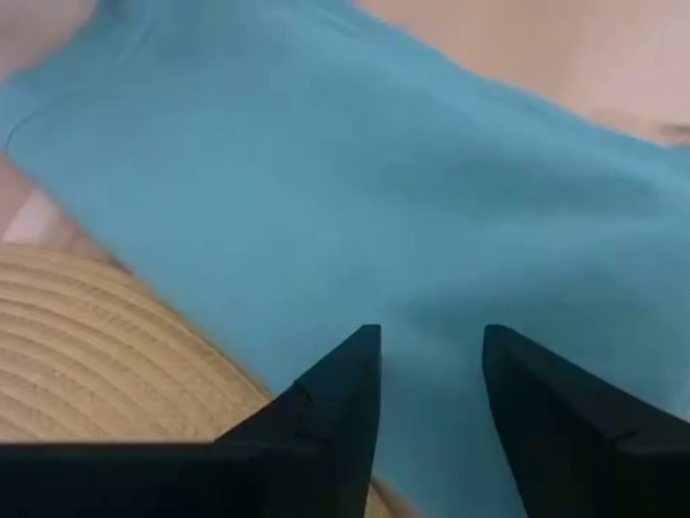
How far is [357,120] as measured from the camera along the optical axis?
0.521 ft

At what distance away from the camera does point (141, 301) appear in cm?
14.6

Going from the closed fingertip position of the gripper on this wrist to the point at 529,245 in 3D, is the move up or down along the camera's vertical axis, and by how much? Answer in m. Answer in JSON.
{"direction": "up", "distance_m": 0.023}

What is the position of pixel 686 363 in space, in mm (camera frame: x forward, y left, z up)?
(112, -89, -27)

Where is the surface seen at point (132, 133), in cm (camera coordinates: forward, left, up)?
(17.4, 7.5, 4.5)

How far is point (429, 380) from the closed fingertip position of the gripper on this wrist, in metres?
0.021

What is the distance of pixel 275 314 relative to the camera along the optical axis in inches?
5.47

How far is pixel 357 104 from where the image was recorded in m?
0.160

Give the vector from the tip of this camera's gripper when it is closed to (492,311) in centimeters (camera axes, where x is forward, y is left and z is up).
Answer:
(2.0, -2.1, 0.5)

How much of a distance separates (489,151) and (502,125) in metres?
0.010

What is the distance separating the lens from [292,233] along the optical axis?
15.1 cm

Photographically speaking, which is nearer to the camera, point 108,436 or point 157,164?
point 108,436

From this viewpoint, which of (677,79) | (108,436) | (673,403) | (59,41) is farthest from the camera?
(59,41)

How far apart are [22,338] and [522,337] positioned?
0.144 metres

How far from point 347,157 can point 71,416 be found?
0.110 metres

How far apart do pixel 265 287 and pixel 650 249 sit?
0.370 feet

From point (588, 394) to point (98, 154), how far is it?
174 mm

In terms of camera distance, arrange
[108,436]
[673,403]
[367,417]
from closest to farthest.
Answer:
1. [367,417]
2. [673,403]
3. [108,436]

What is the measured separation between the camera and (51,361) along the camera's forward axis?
0.465 ft

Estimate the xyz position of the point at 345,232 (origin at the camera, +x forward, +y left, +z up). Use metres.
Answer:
(0.148, -0.001, 0.008)

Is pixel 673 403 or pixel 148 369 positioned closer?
pixel 673 403

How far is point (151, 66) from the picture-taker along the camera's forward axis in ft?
0.600

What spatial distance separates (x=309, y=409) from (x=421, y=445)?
0.063 m

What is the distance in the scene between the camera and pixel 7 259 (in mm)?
161

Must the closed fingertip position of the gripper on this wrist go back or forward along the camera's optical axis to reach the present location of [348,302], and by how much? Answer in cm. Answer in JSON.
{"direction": "forward", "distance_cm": 3.0}

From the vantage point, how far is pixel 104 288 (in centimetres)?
15.0

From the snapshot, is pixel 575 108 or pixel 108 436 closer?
pixel 108 436
